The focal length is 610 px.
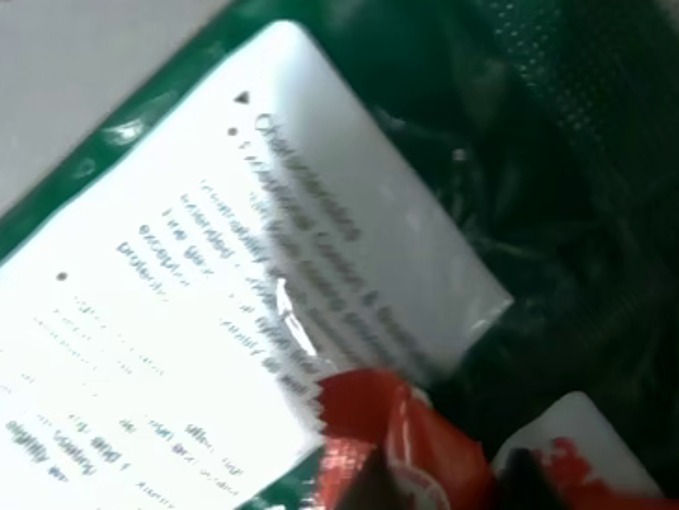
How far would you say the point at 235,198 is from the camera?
8.5 centimetres

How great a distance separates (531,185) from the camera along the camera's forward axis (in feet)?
0.262

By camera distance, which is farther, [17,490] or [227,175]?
[17,490]

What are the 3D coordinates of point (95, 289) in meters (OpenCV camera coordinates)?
(-0.035, 0.005, 0.095)

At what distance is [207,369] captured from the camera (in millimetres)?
91

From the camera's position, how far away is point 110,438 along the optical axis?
0.099 metres

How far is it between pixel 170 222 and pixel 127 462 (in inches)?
1.57

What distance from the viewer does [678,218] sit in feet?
0.258

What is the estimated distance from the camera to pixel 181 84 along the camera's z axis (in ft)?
0.273

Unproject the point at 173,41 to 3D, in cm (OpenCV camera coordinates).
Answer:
(-2.1, -2.7, 8.3)

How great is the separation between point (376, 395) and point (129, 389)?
0.038 m

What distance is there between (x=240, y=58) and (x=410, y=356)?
46 mm

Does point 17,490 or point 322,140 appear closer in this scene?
point 322,140

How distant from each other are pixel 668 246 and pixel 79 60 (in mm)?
85

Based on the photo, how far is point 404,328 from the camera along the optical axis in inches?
3.40

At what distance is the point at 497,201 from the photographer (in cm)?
8.1

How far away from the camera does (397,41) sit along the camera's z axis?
0.077 m

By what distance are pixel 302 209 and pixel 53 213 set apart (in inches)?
1.43

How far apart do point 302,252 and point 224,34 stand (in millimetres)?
30

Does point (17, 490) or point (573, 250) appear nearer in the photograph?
point (573, 250)

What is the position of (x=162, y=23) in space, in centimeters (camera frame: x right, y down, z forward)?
(-2.2, -3.0, 8.4)
